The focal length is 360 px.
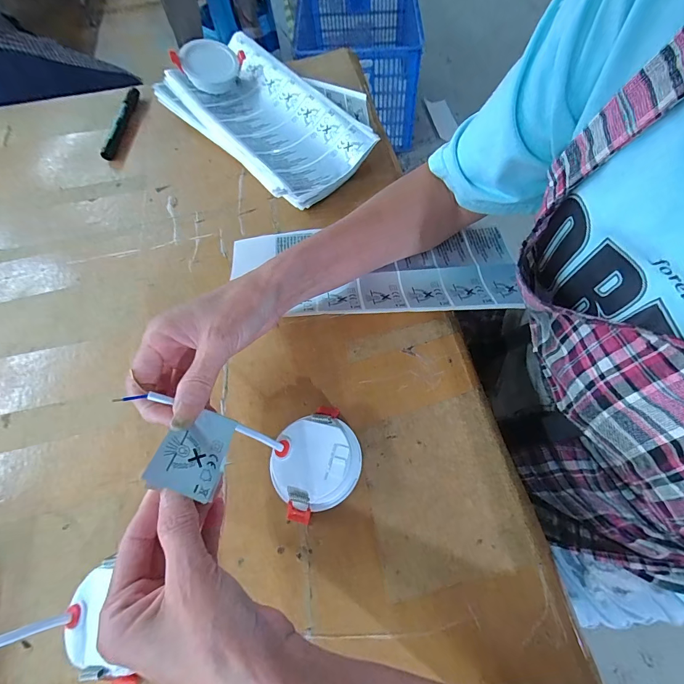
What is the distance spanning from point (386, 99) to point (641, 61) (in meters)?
1.529

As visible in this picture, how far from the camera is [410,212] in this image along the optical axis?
1.094ft

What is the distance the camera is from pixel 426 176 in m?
0.341

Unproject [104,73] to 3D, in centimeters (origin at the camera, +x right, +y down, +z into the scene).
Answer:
(-73.1, -83.4, 114.7)

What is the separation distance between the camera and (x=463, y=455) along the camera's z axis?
0.949ft

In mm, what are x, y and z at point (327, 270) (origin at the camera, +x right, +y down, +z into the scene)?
(-11, -62, 308)

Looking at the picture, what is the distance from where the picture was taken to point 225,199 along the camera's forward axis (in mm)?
452

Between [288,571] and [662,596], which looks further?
[662,596]

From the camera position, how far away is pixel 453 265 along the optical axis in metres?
0.371

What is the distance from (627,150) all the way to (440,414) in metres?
0.217

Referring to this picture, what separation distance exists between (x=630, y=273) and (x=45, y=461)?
46.2 centimetres

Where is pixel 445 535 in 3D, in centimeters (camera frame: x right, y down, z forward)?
(7.9, 14.5, 26.5)

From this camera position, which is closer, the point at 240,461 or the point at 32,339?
the point at 240,461

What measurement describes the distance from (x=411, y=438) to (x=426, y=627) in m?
0.126

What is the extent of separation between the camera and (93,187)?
0.468 metres

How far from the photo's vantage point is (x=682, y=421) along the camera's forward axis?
0.173 m

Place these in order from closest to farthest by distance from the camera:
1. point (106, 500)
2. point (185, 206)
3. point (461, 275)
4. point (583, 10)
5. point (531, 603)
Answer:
point (583, 10) < point (531, 603) < point (106, 500) < point (461, 275) < point (185, 206)

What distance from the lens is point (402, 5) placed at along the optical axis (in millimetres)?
1695

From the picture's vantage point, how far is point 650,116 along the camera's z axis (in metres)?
0.176

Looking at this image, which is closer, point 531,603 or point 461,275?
point 531,603

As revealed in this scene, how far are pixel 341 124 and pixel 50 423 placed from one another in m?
0.431

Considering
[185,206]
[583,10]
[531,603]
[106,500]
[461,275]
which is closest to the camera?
[583,10]

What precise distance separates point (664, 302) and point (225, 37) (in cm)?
285.6
